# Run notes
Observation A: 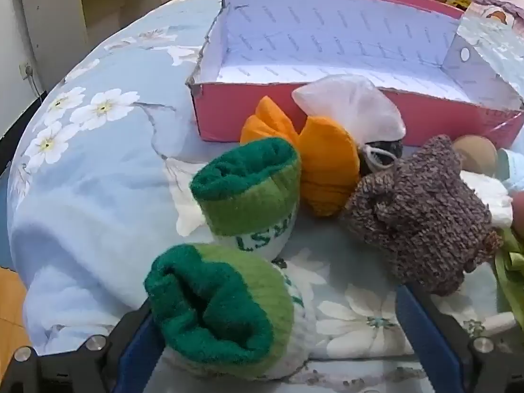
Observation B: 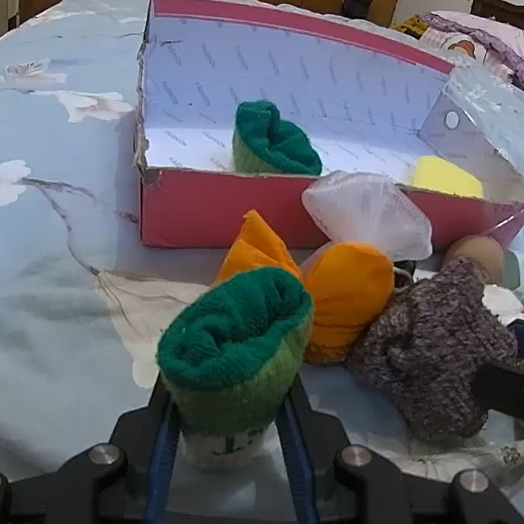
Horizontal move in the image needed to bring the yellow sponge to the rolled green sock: left.
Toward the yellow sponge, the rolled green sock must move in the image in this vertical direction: up.
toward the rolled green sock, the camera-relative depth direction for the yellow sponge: closer
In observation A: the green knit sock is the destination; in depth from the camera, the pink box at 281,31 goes closer
